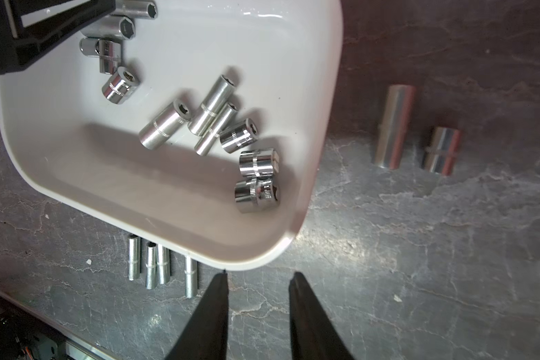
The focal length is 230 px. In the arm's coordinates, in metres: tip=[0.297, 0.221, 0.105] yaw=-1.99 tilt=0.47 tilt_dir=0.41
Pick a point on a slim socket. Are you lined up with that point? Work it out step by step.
Slim socket: at (228, 112)
Where the gripper would land: (277, 248)
Gap right in the image ~ -0.054 m
Gap up in the image ~ 0.069 m
Image right, in the arm's axes = (cos(yaw), sin(yaw)) = (cos(-1.99), sin(-1.99)) = (-0.407, -0.913)
Image up, in the arm's axes = (-sin(yaw), cos(yaw)) = (0.913, -0.407)
Move = gap right * image right + gap up * image up = -0.054 * (-0.407, -0.913) + 0.069 * (0.913, -0.407) = (0.085, 0.021) m
Goal = tip + move = (0.297, 0.221) + (0.085, 0.021) = (0.382, 0.242) m
Length of the move = sqrt(0.085**2 + 0.021**2) = 0.088 m
Lined up (within 0.02 m)? 0.088 >= 0.02, so no
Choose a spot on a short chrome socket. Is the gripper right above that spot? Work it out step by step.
Short chrome socket: at (123, 81)
Where the gripper would land: (277, 248)
Gap right in the image ~ -0.155 m
Gap up in the image ~ 0.094 m
Image right, in the arm's axes = (cos(yaw), sin(yaw)) = (cos(-1.99), sin(-1.99)) = (-0.407, -0.913)
Image up, in the arm's axes = (-sin(yaw), cos(yaw)) = (0.913, -0.407)
Move = gap right * image right + gap up * image up = -0.155 * (-0.407, -0.913) + 0.094 * (0.913, -0.407) = (0.149, 0.103) m
Goal = tip + move = (0.297, 0.221) + (0.149, 0.103) = (0.446, 0.324) m
Length of the move = sqrt(0.149**2 + 0.103**2) = 0.181 m
Lined up (within 0.02 m)? 0.181 >= 0.02, so no
